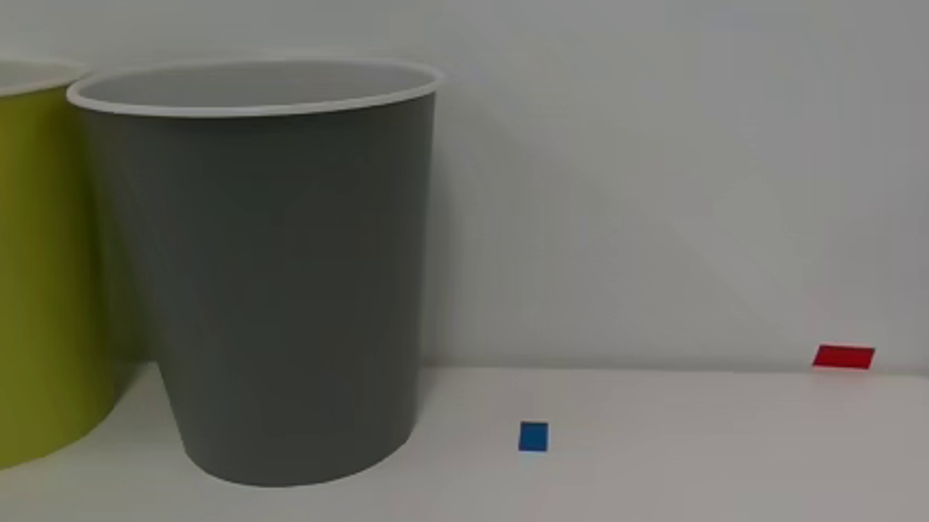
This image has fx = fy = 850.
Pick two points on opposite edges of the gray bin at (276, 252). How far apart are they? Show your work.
Real span ≈ 28.4 cm
Edges: (254, 61), (254, 484)
Span in pixels = 484 - 61 = 423 px
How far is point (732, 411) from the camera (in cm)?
60.2
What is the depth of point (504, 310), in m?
0.653
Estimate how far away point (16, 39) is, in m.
0.579
